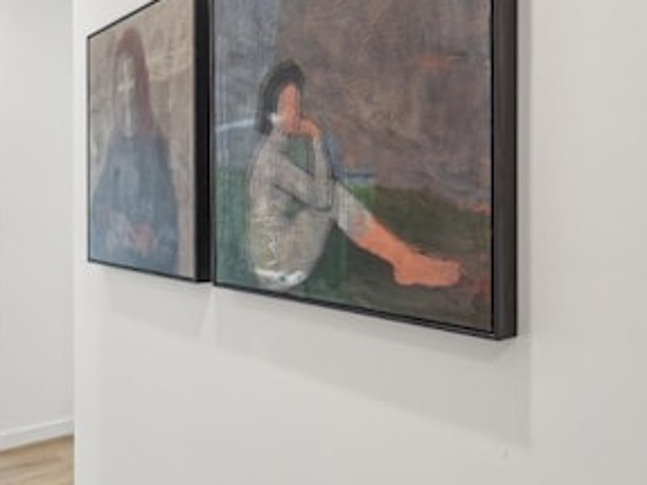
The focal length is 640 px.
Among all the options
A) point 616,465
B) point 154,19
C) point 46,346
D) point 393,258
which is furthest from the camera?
point 46,346

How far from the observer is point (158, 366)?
186 centimetres

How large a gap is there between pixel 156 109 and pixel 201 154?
0.88 feet

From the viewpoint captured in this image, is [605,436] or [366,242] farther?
[366,242]

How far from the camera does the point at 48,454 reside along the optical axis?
3.23 metres

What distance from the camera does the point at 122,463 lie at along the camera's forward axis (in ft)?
6.76

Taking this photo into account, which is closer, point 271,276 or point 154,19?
point 271,276

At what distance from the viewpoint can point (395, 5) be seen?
1117 millimetres

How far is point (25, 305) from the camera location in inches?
130

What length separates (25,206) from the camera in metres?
3.27

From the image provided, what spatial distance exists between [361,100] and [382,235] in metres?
0.25

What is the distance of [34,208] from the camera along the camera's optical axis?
3307 millimetres

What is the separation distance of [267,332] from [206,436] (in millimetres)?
406

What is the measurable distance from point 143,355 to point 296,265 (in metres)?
0.84

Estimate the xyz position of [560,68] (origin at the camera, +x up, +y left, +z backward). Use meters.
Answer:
(0.25, -0.33, -0.99)

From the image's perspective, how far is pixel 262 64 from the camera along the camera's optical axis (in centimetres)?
140

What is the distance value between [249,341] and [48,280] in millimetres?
2294

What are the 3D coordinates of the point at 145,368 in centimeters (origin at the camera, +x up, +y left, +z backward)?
(-39, 56, -193)

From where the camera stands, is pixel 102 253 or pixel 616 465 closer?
pixel 616 465

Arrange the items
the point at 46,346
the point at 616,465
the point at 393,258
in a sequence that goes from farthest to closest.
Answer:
1. the point at 46,346
2. the point at 393,258
3. the point at 616,465

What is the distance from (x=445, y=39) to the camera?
105 centimetres

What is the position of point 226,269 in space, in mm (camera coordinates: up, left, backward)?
(-65, 243, -1539)

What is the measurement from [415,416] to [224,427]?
62 cm
